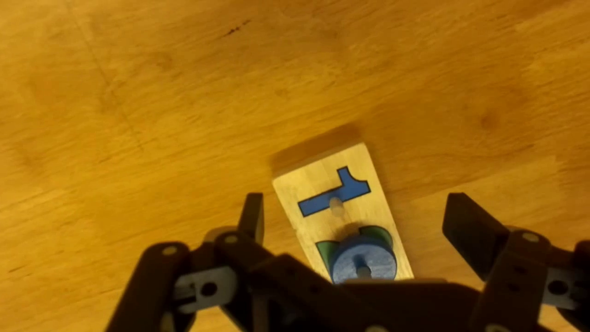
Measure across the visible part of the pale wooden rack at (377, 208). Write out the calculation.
Real span: about 5.4 cm
Edge pixels: (300, 243), (389, 208)
Span in pixels = sqrt((389 - 300)^2 + (243 - 208)^2) = 96 px
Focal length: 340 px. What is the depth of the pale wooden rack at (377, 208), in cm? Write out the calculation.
Depth = focal length * real span / span in pixels = 340 * 5.4 / 96 = 19.1 cm
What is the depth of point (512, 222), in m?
0.206
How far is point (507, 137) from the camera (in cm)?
18.8
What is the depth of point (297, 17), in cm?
16.6
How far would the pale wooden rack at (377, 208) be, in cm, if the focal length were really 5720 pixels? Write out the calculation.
Depth = focal length * real span / span in pixels = 5720 * 5.4 / 96 = 321.8 cm
